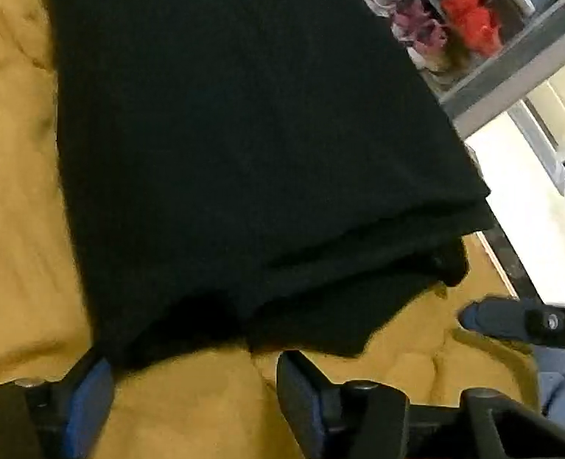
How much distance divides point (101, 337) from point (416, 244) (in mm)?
155

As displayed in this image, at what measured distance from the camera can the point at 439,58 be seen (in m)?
1.549

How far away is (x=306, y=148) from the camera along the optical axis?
24.3 cm

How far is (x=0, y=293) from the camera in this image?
0.172 meters

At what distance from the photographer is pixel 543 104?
3828mm

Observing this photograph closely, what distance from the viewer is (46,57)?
249 mm

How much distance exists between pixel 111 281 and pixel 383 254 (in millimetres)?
121

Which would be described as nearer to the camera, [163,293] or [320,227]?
[163,293]

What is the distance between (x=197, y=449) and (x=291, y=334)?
2.43 inches

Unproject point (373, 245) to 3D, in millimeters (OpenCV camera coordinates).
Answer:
(40, 7, 242)

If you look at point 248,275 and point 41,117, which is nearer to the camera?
point 248,275

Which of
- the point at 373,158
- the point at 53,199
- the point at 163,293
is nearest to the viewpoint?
the point at 163,293

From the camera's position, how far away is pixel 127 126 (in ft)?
0.651

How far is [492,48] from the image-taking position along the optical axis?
1.444 meters

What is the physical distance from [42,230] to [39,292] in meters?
0.028

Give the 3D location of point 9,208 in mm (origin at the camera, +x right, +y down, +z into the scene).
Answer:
(-104, -8, 194)

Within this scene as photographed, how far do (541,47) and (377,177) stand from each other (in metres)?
1.605

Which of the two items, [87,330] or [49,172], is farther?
[49,172]

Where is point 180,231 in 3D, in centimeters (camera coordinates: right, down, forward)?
(-3.4, 0.1, 18.6)

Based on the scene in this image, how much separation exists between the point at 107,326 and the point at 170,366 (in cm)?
3.1

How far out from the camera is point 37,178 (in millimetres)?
209

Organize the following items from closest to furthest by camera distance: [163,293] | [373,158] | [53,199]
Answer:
[163,293] < [53,199] < [373,158]

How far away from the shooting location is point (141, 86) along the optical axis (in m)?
0.210
